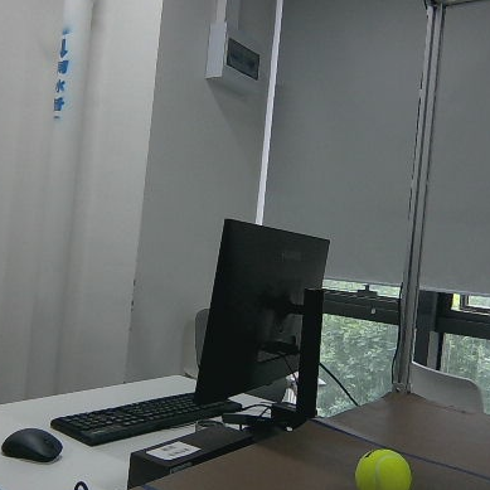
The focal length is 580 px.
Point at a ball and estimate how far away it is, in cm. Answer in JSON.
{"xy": [383, 478], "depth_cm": 70.9}
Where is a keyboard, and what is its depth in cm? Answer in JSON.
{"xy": [97, 427], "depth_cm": 115.2}
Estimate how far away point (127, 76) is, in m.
2.32
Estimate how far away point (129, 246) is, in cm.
227.6
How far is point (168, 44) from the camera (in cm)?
230.7
